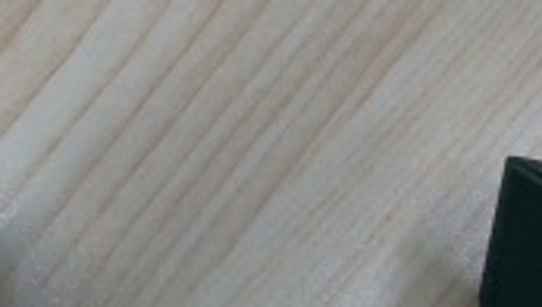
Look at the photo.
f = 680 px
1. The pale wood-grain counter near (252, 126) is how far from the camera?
11.6 cm
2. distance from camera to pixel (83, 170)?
10.8 cm
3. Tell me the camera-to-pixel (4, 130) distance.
10.9 cm
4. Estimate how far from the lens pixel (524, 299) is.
8.8 cm
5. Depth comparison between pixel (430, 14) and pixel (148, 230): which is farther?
pixel (430, 14)
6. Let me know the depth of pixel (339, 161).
11.5 cm
